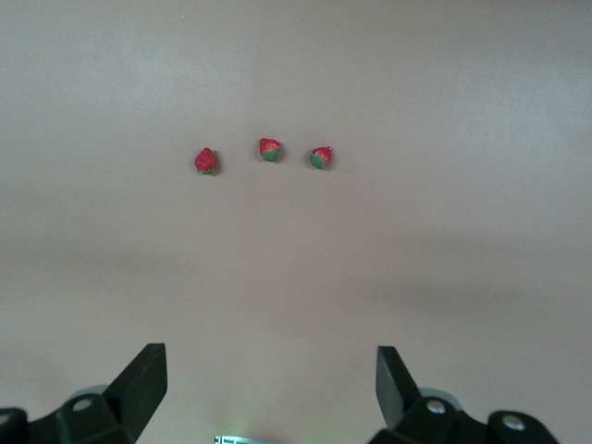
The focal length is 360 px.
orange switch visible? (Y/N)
N
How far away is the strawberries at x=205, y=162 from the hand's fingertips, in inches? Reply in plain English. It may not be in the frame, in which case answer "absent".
About 16.2in.
